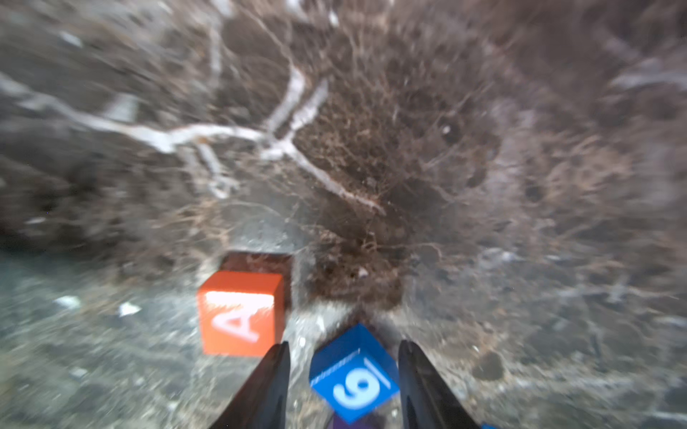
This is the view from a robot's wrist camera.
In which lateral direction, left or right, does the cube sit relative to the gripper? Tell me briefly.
left
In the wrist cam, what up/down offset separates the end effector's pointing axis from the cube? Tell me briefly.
1.4 centimeters up relative to the gripper axis.
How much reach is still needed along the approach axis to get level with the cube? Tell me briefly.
About 0.6 centimeters along the axis.
